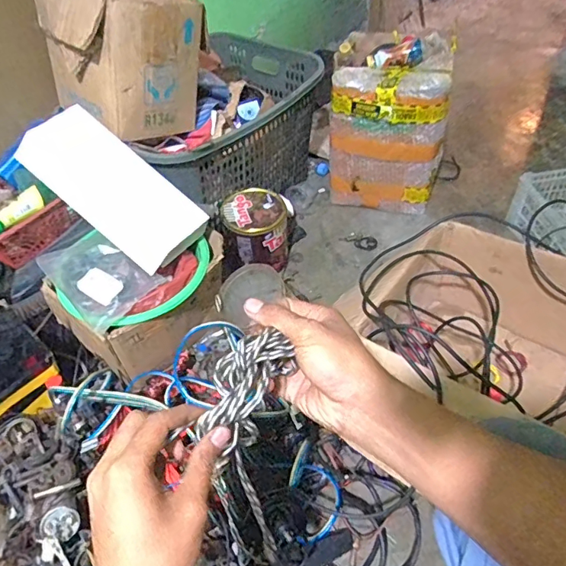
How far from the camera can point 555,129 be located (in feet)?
4.36

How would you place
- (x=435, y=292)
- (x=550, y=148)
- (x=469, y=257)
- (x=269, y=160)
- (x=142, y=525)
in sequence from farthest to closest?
(x=550, y=148) → (x=269, y=160) → (x=435, y=292) → (x=469, y=257) → (x=142, y=525)

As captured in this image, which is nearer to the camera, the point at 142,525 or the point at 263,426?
the point at 142,525

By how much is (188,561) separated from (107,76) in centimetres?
82.0

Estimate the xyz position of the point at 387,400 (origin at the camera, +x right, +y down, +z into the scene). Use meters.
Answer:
(0.075, 0.085, 0.342)

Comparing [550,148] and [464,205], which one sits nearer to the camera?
[464,205]

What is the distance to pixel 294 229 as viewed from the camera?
3.855 ft

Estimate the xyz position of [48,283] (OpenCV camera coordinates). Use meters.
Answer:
(-0.424, 0.001, 0.859)

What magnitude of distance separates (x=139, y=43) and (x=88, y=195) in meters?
0.28

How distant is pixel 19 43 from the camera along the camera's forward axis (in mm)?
958

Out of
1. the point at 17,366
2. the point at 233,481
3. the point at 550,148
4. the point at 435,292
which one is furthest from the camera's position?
the point at 550,148

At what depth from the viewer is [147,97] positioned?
0.90 metres

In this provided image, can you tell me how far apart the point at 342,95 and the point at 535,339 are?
63.6cm

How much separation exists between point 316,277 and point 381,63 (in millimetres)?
507

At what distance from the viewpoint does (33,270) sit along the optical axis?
34.68 inches

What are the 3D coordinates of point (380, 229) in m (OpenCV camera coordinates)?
(0.242, -0.134, 1.183)

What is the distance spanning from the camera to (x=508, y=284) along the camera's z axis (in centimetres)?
87.6

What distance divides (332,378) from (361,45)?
3.632 feet

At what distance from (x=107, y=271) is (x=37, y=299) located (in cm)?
15.7

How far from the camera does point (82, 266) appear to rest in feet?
2.77

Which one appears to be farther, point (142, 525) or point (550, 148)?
point (550, 148)

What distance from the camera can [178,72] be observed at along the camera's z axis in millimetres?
903

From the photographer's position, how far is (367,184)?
1168 mm
